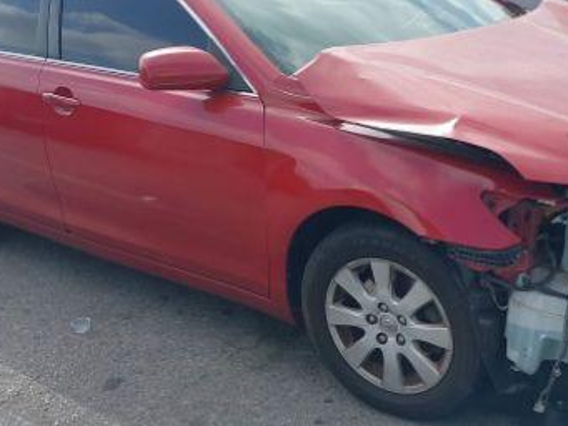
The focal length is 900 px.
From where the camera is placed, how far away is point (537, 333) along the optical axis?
283cm

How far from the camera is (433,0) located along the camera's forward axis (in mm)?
4042

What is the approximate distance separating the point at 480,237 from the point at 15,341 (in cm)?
235

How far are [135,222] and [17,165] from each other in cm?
85

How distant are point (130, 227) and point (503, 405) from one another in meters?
1.75

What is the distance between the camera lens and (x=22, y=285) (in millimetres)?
4728

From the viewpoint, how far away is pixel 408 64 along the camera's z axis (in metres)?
3.30

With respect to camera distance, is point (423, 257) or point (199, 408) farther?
point (199, 408)

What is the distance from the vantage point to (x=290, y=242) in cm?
334

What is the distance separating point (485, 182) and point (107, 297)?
2.30 m

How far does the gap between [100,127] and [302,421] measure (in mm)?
1518

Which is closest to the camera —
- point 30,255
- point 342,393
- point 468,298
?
point 468,298

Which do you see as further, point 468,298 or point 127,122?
point 127,122

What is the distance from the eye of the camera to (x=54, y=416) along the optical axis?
139 inches

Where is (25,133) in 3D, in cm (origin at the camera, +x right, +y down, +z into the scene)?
(-120, -37, 428)

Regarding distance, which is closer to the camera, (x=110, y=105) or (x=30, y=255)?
(x=110, y=105)

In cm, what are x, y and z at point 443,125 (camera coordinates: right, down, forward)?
(51, -28, 285)

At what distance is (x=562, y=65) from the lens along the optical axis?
3385 millimetres

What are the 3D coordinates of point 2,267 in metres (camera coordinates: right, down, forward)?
(-1.52, 0.29, 4.97)

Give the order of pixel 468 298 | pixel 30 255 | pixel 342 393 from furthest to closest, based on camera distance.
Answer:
pixel 30 255 > pixel 342 393 > pixel 468 298

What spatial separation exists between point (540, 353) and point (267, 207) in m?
1.11

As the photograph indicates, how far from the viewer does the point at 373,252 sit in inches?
121

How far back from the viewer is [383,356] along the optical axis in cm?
323
